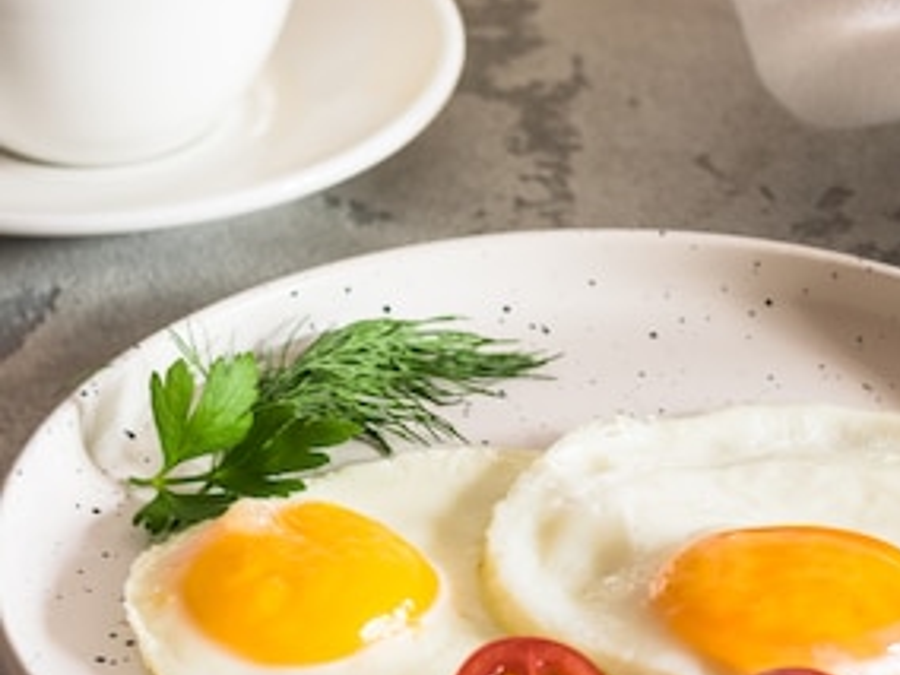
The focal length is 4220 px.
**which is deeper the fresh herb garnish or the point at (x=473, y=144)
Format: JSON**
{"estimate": "point at (x=473, y=144)"}

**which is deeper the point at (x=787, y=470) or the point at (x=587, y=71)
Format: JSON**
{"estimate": "point at (x=587, y=71)"}

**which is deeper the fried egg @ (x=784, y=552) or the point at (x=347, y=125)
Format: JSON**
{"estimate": "point at (x=347, y=125)"}

